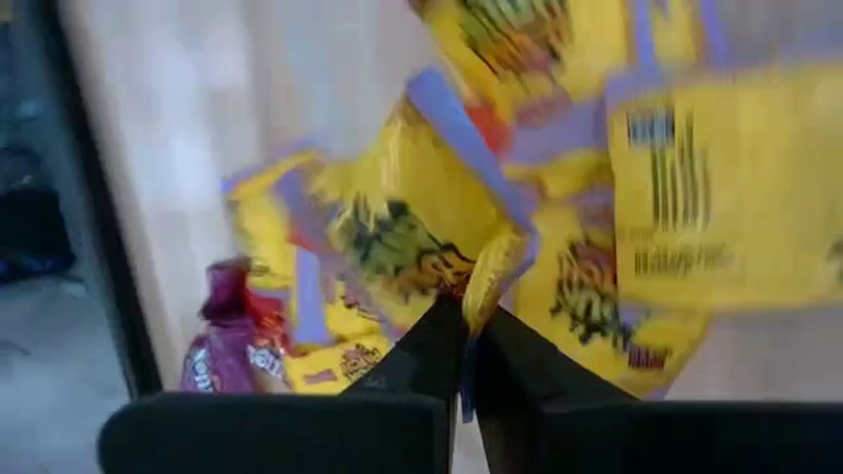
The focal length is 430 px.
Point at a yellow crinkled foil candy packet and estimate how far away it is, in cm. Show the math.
Location: (727, 137)
Opposite edges: (726, 73), (726, 308)
Size in pixels = 308 - 73 = 235 px
Actual size ~ 7.3 cm
Depth = focal length * actual size / size in pixels = 430 * 7.3 / 235 = 13.4 cm
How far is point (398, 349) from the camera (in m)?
0.075
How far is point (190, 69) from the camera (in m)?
0.253
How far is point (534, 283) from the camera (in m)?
0.164
